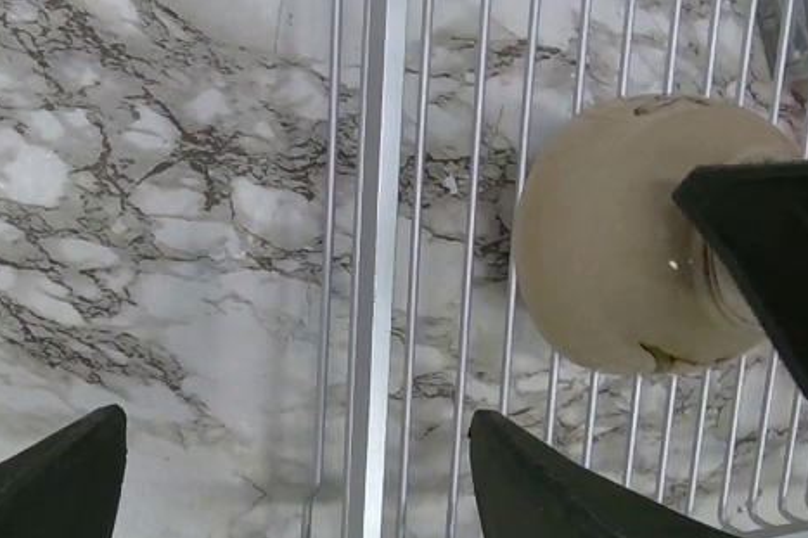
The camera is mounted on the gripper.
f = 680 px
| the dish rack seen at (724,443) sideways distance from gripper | right by 24.5 centimeters |
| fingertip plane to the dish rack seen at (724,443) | 12.9 centimeters |
